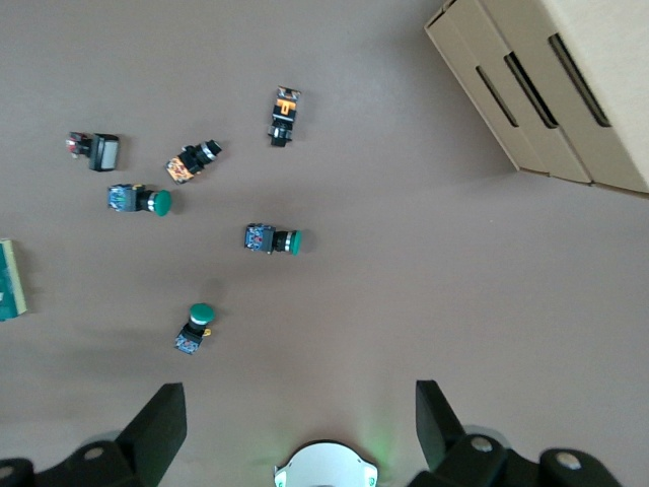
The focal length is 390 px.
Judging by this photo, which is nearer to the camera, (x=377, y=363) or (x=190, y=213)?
(x=190, y=213)

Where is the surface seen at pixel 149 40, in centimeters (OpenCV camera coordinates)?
(-23.6, -27.2, 51.6)

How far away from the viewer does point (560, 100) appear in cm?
35.5

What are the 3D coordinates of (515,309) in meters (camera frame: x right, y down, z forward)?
(0.306, 0.105, 0.634)

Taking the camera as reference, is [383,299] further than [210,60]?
Yes

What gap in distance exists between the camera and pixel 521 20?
1.059ft

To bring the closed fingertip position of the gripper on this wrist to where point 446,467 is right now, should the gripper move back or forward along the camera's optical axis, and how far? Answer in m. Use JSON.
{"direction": "back", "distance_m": 0.070}

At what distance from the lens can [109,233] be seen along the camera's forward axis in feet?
1.942

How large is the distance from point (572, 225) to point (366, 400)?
43.6cm

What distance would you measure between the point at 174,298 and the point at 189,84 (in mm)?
322

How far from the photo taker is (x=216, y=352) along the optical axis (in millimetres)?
652

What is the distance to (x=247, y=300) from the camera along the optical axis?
2.052ft

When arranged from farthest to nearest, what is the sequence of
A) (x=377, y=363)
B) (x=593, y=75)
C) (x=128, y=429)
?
(x=377, y=363), (x=593, y=75), (x=128, y=429)

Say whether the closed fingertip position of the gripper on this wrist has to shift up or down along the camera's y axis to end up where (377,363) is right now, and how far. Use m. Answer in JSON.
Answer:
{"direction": "down", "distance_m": 0.140}

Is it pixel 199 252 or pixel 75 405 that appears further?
pixel 75 405

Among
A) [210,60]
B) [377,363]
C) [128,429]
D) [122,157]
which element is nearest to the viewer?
[128,429]

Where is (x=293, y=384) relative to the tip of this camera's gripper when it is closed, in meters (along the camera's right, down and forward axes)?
(-0.046, 0.178, 0.507)

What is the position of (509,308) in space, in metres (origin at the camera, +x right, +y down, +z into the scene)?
(0.296, 0.103, 0.633)

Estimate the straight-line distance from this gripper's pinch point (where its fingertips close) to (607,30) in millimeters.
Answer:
337

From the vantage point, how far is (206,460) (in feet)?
2.352

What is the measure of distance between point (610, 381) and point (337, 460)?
49.5 centimetres

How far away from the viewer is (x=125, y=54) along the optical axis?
521 mm

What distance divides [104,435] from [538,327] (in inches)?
30.66

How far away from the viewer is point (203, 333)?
62.2cm

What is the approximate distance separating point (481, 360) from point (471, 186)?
0.979ft

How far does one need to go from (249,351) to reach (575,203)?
559mm

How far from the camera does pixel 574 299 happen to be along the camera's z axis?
0.628 meters
